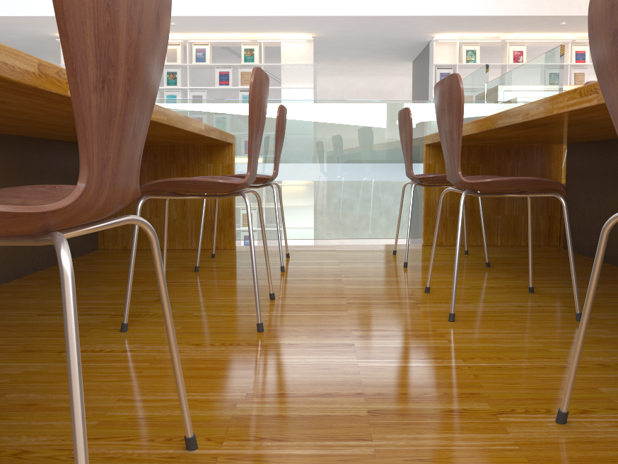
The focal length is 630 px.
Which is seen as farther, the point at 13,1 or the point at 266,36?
the point at 266,36

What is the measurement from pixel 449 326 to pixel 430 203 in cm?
183

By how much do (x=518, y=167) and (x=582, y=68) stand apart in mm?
6791

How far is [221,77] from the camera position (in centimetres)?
915

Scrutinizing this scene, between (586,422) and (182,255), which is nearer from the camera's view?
(586,422)

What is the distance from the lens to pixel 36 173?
8.63 ft

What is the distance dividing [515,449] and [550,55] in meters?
3.19

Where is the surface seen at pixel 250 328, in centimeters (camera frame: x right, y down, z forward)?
(-16, 26, 169)

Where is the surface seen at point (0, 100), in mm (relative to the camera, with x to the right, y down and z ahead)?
(-586, -251, 1205)

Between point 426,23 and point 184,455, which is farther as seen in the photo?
point 426,23

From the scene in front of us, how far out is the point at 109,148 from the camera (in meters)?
0.68

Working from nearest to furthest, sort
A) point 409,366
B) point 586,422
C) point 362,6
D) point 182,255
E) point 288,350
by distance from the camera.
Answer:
point 586,422 → point 409,366 → point 288,350 → point 182,255 → point 362,6

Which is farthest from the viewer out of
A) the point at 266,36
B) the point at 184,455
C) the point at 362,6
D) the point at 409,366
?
the point at 266,36

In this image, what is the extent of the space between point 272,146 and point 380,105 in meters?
0.63

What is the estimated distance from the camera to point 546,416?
107cm

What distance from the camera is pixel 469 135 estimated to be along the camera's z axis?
96.9 inches

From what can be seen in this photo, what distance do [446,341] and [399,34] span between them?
807 cm

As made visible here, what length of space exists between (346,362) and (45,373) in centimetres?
64

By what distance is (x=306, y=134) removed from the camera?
3.44 metres

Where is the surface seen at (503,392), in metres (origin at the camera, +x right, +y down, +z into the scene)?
(0.37, 0.31, 1.20)

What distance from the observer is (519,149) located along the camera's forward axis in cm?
342

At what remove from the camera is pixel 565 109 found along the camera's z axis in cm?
145

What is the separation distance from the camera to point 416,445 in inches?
38.1
